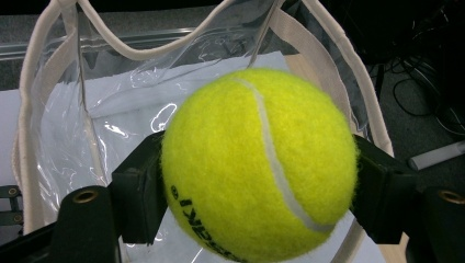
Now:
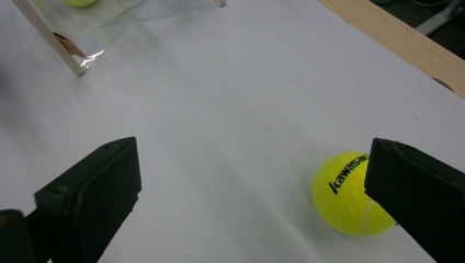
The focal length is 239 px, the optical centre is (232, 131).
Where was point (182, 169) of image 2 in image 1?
out of view
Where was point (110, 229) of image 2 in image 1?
on the gripper
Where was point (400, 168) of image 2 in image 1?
on the gripper
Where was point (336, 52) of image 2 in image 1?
out of view
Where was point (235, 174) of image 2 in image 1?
out of view
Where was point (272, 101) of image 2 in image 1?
out of view
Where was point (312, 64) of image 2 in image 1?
out of view
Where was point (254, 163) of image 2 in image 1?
out of view
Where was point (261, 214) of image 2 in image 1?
out of view
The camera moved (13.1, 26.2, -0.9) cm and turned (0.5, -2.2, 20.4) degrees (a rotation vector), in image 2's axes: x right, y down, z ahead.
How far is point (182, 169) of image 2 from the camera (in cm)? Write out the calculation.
Match in image 1: out of view, so can't triangulate
Estimated depth ≈ 23.8 cm
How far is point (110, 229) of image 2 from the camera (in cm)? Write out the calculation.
Match in image 1: it moves with the camera, so can't triangulate
Estimated depth ≈ 6.8 cm
